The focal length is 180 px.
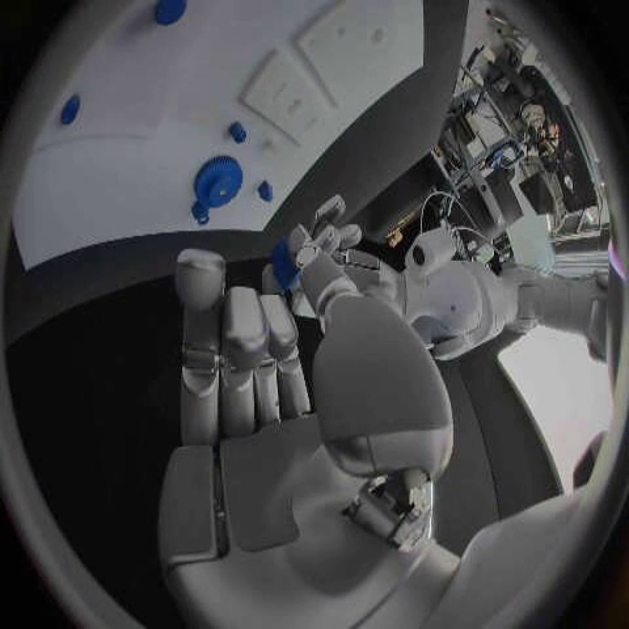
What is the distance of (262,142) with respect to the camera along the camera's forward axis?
0.553 ft

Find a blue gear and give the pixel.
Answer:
(216,184)

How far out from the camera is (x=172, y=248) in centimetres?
21.6

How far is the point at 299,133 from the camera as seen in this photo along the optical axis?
18.0 cm

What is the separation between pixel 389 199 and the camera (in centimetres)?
114.7

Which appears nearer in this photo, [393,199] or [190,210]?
[190,210]

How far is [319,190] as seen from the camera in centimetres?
35.0

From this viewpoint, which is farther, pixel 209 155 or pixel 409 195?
pixel 409 195

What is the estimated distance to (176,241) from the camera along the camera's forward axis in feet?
0.699

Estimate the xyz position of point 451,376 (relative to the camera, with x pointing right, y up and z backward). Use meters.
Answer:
(1.916, -0.680, -1.862)

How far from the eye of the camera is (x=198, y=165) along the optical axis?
141mm

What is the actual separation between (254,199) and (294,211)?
133 mm

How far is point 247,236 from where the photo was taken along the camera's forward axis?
0.340m

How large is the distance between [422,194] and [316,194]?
119.8 centimetres

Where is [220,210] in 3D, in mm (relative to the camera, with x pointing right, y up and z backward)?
(-129, 121, -223)

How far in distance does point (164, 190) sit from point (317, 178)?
26.8 cm

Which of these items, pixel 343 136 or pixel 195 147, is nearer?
pixel 195 147

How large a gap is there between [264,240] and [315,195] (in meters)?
0.145
